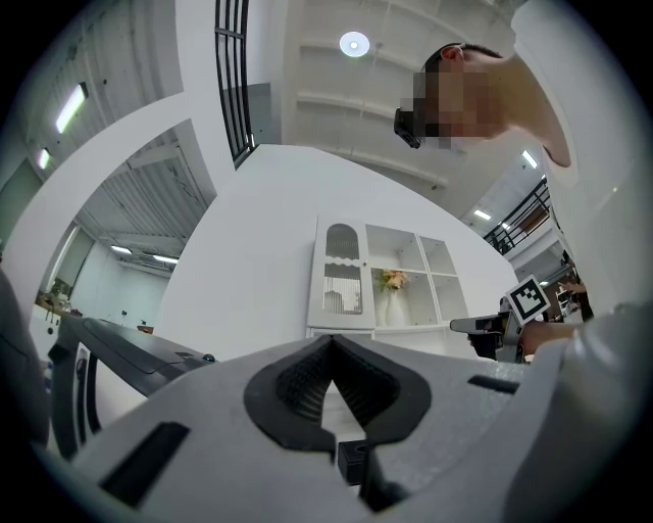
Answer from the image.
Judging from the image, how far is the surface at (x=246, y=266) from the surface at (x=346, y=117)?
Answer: 4.80 m
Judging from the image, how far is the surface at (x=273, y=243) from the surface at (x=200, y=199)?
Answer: 1.14 m
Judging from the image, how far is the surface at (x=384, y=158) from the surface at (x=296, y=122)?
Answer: 2.94 m
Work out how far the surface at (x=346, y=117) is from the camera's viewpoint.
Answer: 3.38 m
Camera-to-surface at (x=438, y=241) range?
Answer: 1.03 m
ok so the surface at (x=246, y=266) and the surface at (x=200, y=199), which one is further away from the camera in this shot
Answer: the surface at (x=200, y=199)
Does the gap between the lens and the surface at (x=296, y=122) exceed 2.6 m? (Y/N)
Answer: Y
